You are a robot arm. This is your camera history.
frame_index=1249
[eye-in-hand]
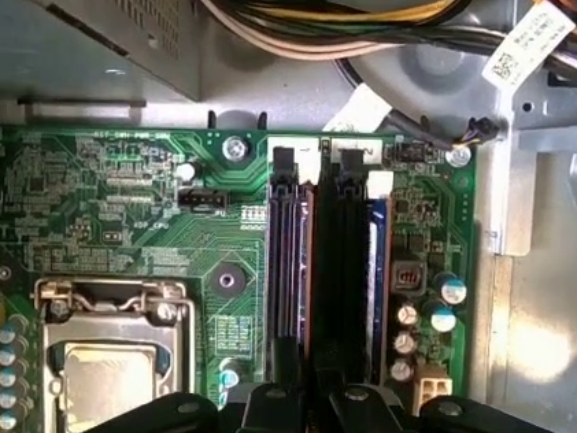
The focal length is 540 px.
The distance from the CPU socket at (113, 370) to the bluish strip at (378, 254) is 9.6cm.
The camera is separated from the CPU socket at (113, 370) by 17.8cm.
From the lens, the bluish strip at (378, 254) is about 15.4cm away.
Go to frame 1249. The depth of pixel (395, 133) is 17.7cm.
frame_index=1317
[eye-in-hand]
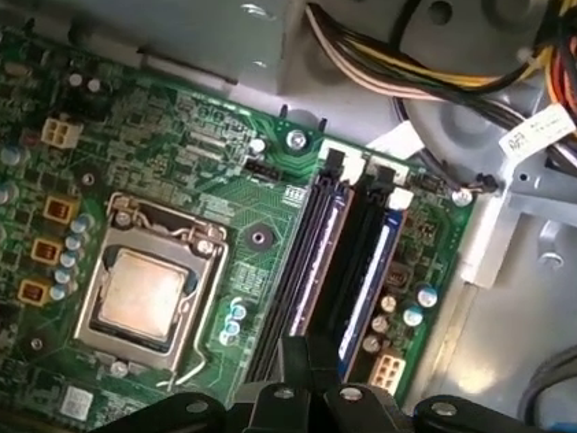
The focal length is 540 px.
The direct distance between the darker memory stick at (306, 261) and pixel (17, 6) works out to 16.0cm.
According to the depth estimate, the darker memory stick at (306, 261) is 22.3cm from the camera.
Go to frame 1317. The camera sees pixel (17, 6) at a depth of 21.5cm.
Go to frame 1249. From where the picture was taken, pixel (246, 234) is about 17.8cm away.
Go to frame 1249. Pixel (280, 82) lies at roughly 18.1cm from the camera.
